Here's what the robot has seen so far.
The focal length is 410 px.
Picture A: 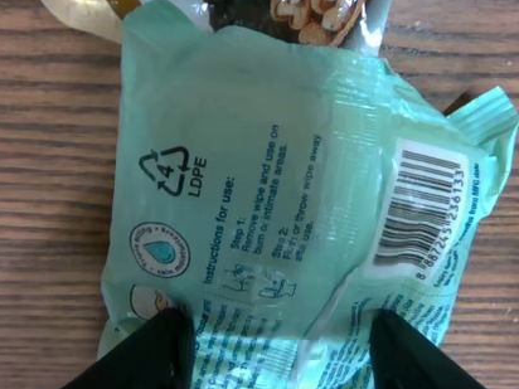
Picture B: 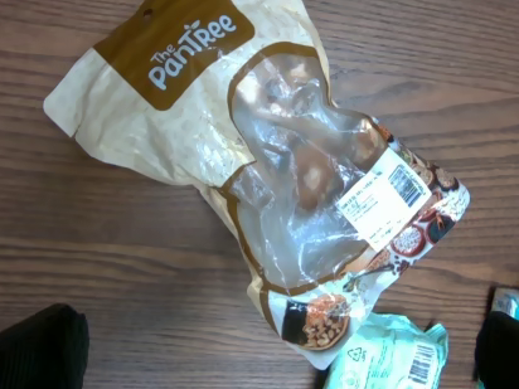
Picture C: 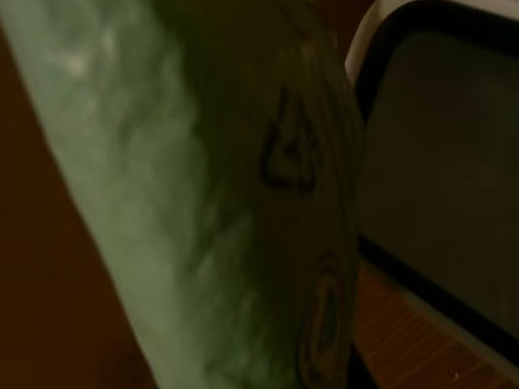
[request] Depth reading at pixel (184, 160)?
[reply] Its depth is about 0.048 m.
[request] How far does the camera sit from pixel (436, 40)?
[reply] It's roughly 0.097 m from the lens.
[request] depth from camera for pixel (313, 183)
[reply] Looks like 0.064 m.
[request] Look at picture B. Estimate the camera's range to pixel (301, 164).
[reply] The camera is 0.232 m from pixel (301, 164).
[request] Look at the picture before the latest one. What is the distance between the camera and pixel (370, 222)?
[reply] It's about 0.230 m away.
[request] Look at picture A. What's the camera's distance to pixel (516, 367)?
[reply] 0.116 m or so.
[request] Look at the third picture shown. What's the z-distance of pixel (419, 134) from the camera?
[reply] Maybe 0.107 m.
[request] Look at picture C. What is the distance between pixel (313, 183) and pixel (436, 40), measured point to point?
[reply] Roughly 0.060 m in a straight line.
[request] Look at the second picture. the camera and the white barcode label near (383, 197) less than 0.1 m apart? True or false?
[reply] False
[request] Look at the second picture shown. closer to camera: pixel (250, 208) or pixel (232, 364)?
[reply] Pixel (250, 208) is the nearer one.
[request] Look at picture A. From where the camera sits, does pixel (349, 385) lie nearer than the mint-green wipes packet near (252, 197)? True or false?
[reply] False
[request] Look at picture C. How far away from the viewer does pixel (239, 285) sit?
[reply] The depth is 0.052 m.
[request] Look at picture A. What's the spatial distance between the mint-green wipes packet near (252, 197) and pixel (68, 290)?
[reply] 0.068 m
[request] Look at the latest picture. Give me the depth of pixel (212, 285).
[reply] 0.051 m.
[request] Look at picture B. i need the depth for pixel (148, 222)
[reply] I'd estimate 0.251 m.
